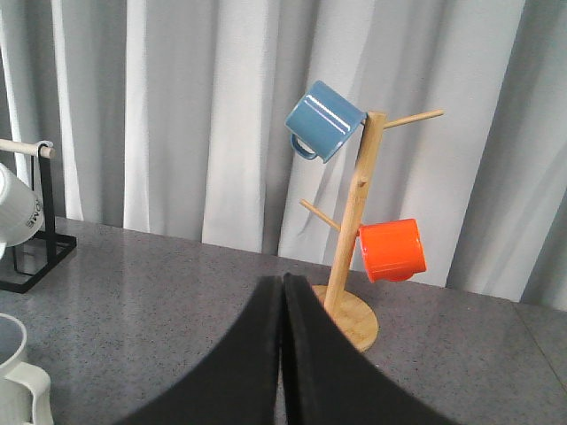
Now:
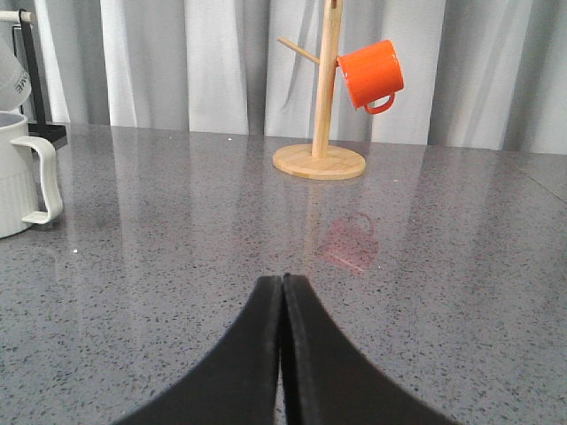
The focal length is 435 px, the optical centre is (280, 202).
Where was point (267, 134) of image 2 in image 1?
[281, 254]
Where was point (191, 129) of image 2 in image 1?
[204, 241]
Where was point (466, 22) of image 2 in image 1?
[499, 179]
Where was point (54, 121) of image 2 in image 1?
[66, 221]
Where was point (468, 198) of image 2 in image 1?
[482, 403]
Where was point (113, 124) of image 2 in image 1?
[126, 227]
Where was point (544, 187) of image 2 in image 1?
[562, 383]
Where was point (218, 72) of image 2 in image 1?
[237, 193]
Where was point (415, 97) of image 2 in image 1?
[437, 245]
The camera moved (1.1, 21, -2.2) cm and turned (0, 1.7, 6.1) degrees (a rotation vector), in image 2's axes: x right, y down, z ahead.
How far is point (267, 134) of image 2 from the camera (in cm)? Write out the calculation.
Same point in image 1: (281, 254)
Lens distortion: small
Without the rotation = (281, 254) rotated by (0, -1.7, -6.1) degrees = (274, 254)
Shift in y = 254 - 134 = 120 px
Pixels from centre = 254 - 202 = 52 px
Depth = (focal length · move down - pixels from centre · move ahead) / shift = (435 · 21 - 52 · (-2.2)) / 120 = (9135 - (-114.4)) / 120 = 9249.4 / 120 = 77.1 cm
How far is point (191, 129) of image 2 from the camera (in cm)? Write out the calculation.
Same point in image 1: (204, 241)
Lens distortion: small
Without the rotation = (204, 241) rotated by (0, -1.7, -6.1) degrees = (195, 250)
Shift in y = 250 - 129 = 121 px
Pixels from centre = 250 - 202 = 48 px
Depth = (focal length · move down - pixels from centre · move ahead) / shift = (435 · 21 - 48 · (-2.2)) / 121 = (9135 - (-105.6)) / 121 = 9240.6 / 121 = 76.4 cm
